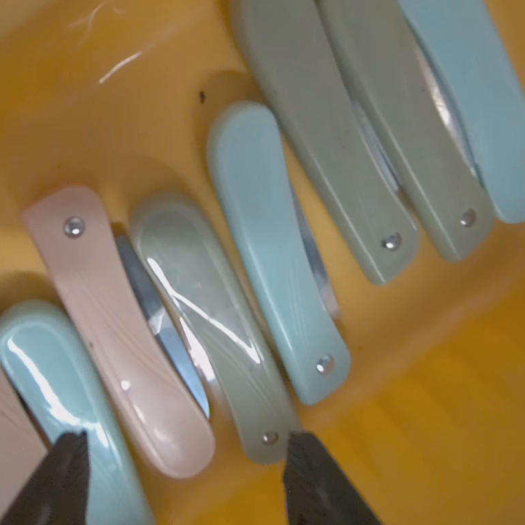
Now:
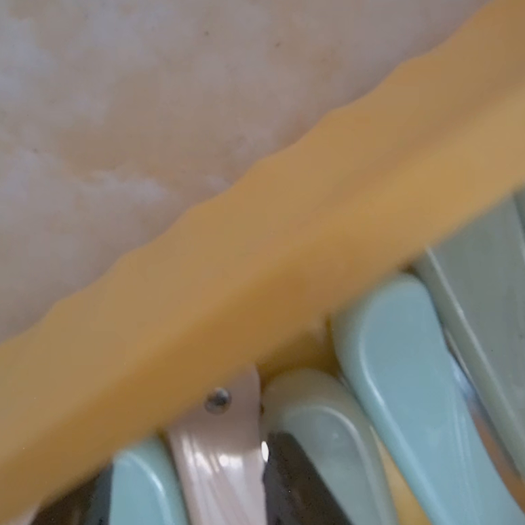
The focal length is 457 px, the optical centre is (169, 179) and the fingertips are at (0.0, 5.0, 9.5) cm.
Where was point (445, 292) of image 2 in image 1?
[285, 111]
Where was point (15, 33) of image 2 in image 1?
out of view
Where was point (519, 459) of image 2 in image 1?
[356, 249]
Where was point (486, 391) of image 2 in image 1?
[326, 196]
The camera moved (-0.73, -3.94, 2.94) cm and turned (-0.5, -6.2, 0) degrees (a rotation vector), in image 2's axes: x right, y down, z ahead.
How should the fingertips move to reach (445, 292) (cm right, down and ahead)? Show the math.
In image 1: (285, 111)
Lens distortion: small
Without the rotation = (285, 111) rotated by (0.5, 6.2, 0) degrees = (340, 104)
Shift in y = 104 - 292 = -188 px
Pixels from centre = 104 - 179 = -75 px
Depth = (focal length × move down - pixels from centre × move ahead) / shift = (457 × (-3.94) - (-75) × 2.94) / (-188) = (-1800.58 - (-220.5)) / (-188) = -1580.08 / (-188) = 8.4 cm
Right of the camera ≈ 5.1 cm
Down from the camera ≈ 1.9 cm
From the fingertips = (right, down, depth) - fingertips = (5.1, 1.9, 8.4) - (0.0, 5.0, 9.5) = (5.1, -3.1, -1.1) cm
Between the fingers? no
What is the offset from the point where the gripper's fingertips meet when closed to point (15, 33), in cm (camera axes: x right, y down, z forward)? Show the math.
In image 1: out of view, so can't triangulate
Estimated depth ≈ 8.5 cm
Right of the camera ≈ -2.9 cm
Down from the camera ≈ -2.5 cm
From the fingertips = (right, down, depth) - fingertips = (-2.9, -2.5, 8.5) - (0.0, 5.0, 9.5) = (-2.9, -7.5, -1.0) cm
Between the fingers? no
